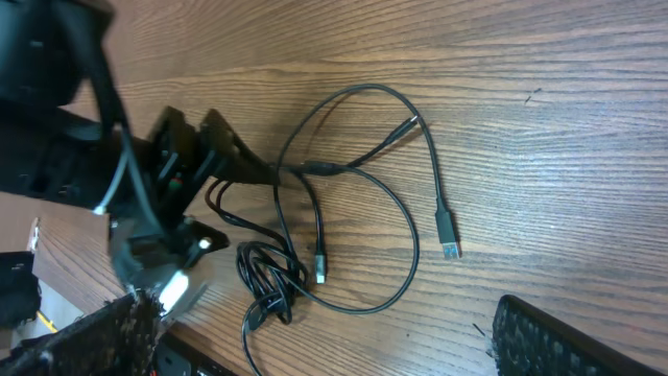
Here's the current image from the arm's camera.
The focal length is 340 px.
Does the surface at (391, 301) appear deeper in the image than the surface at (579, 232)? Yes
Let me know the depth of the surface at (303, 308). 13.8 in
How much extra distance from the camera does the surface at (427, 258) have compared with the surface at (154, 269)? 3.3 in
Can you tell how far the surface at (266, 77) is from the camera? 16.0 in
